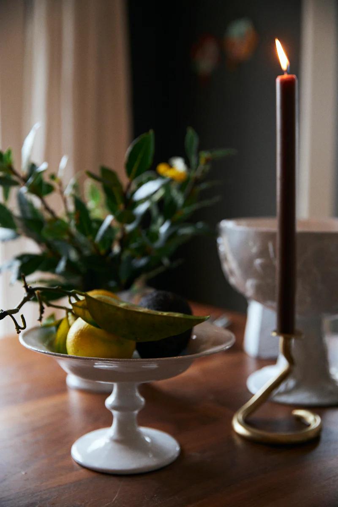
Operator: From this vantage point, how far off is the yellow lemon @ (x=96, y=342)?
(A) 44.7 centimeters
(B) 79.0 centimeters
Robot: B
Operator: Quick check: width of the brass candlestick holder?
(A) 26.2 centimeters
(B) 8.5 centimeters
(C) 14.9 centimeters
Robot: B
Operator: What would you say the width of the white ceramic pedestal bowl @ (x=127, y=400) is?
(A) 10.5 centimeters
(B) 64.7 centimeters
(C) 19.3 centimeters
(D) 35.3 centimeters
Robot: C
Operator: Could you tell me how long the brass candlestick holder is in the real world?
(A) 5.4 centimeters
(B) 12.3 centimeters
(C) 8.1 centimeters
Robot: B
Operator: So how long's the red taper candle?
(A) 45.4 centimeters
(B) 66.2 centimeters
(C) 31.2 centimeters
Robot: C
